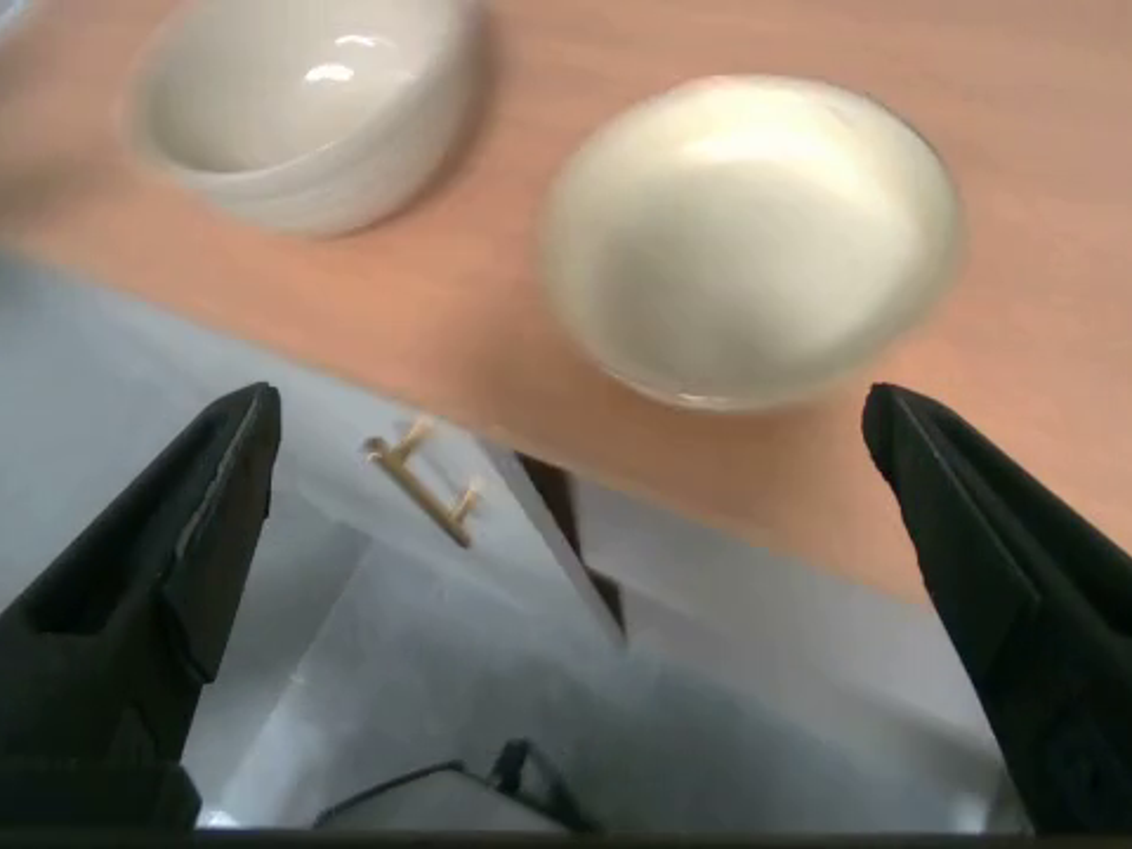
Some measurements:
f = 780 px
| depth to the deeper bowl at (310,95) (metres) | 0.366 |
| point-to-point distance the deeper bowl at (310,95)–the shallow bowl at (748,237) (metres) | 0.216 |
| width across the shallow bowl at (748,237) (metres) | 0.152 |
